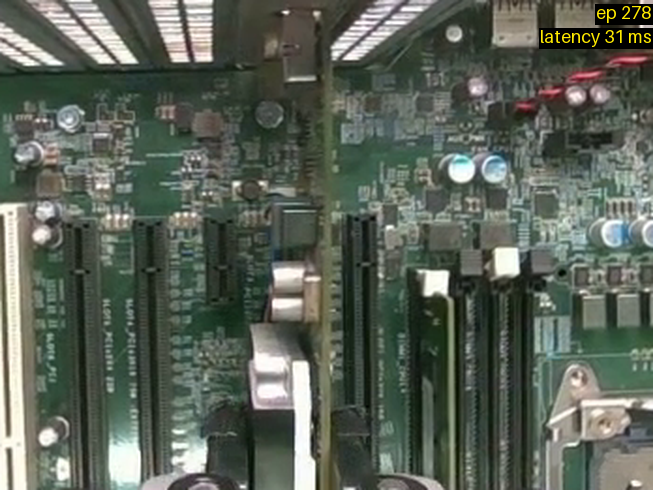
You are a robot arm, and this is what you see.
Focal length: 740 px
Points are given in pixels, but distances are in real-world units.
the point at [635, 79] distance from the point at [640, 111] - 1.0 cm.
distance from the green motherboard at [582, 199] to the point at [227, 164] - 10.8 cm.
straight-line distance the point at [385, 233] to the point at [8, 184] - 11.2 cm.
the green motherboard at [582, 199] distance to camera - 23.3 cm.
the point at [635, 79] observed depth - 23.1 cm.
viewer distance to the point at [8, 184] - 20.7 cm.
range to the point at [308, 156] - 21.7 cm.
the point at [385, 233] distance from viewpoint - 22.5 cm.
